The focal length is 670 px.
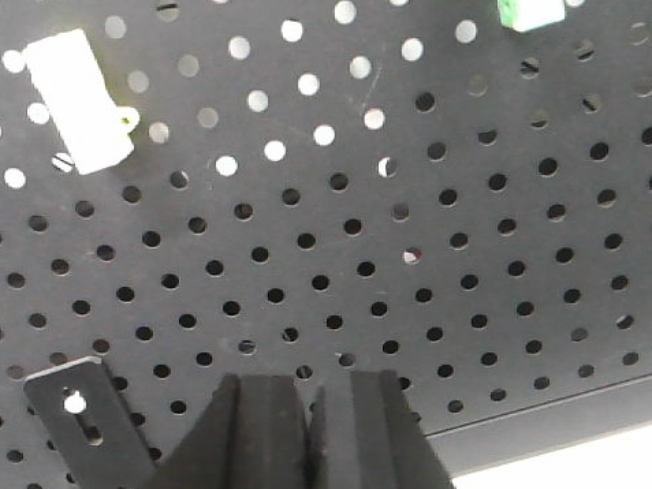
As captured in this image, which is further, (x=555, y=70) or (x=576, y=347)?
(x=576, y=347)

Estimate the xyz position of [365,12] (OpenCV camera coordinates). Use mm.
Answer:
(11, -65, 190)

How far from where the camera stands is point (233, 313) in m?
0.23

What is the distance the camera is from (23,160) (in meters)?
0.20

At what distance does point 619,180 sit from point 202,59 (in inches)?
5.19

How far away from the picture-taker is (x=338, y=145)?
204 mm

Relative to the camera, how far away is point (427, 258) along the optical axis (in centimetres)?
21.9

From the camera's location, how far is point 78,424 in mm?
234

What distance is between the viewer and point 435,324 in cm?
22.9

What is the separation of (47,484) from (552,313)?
0.19 meters

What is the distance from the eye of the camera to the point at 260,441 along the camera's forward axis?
0.295 ft

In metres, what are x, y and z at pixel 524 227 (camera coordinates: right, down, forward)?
(0.063, -0.005, 0.217)

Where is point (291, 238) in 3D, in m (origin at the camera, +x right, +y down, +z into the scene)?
(-0.011, -0.002, 0.214)

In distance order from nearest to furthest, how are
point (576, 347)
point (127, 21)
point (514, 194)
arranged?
point (127, 21) < point (514, 194) < point (576, 347)

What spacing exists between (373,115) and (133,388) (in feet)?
0.41

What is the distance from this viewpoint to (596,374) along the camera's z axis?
0.787ft

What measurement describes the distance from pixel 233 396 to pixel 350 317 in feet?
0.42

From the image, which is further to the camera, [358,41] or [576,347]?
[576,347]

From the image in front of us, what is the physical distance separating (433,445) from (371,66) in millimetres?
142

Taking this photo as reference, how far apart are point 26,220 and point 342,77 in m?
0.11

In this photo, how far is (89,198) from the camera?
20.6 cm

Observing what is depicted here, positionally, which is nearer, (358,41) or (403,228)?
(358,41)

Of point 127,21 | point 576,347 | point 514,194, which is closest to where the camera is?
point 127,21
